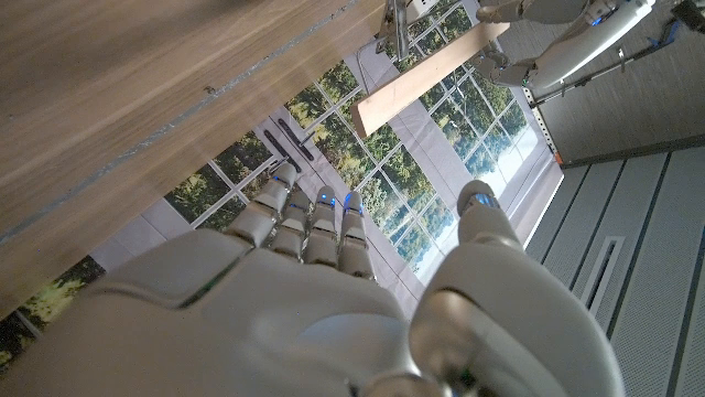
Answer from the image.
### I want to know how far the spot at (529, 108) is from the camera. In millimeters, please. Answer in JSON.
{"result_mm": 1030}

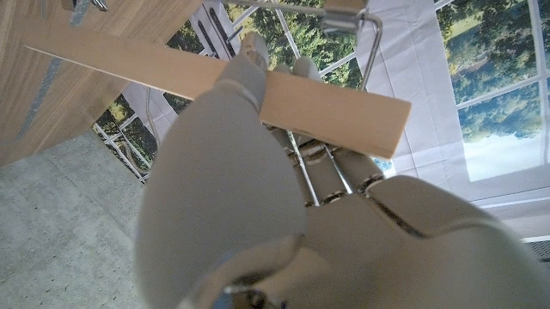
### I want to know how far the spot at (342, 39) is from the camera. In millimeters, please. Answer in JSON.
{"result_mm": 438}

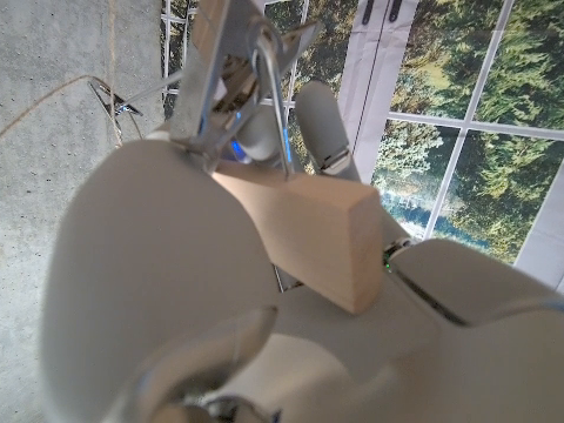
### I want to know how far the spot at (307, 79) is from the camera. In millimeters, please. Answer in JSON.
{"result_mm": 575}

